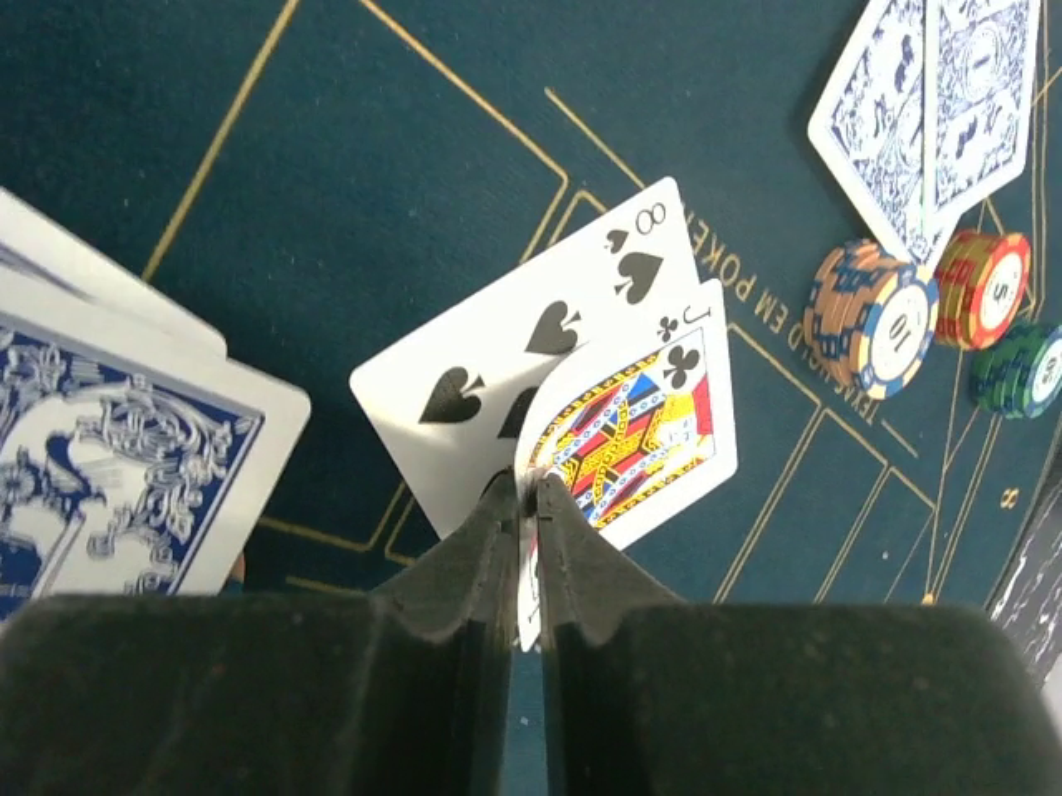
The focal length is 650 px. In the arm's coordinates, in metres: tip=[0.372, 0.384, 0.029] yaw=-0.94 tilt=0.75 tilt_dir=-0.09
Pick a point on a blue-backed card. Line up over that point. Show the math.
Blue-backed card: at (979, 40)
Going straight down, the gripper lands at: (525, 491)
Error right in the image ~ 0.160 m
Error up in the image ~ 0.109 m
Image right, in the arm's axes = (cos(yaw), sin(yaw)) = (cos(-0.94), sin(-0.94)) = (0.590, -0.808)
Image up, in the arm's axes = (-sin(yaw), cos(yaw)) = (0.808, 0.590)
Move = error right * image right + error up * image up = 0.160 * (0.590, -0.808) + 0.109 * (0.808, 0.590) = (0.182, -0.065) m
New position = tip + move = (0.372, 0.384) + (0.182, -0.065) = (0.554, 0.319) m
Distance to move = sqrt(0.182**2 + (-0.065)**2) = 0.193 m
Already lined up (within 0.02 m)? 0.193 >= 0.02, so no
